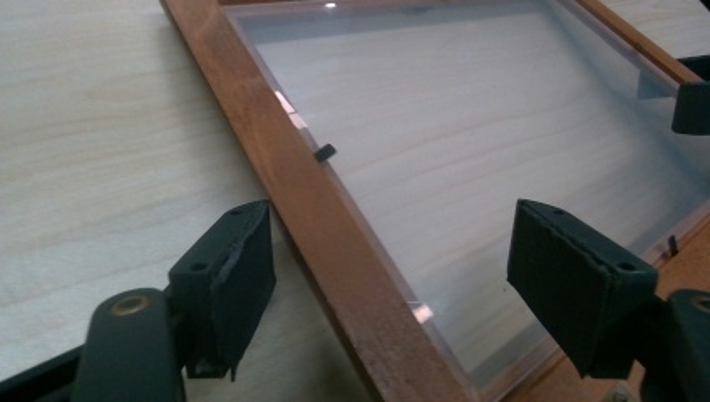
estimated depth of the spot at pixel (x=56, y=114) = 0.117 metres.
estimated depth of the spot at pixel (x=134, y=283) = 0.106 metres.
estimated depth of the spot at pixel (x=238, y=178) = 0.129 metres.
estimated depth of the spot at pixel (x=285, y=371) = 0.110 metres.
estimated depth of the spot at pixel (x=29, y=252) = 0.100 metres.
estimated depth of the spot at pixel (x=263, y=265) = 0.089 metres.
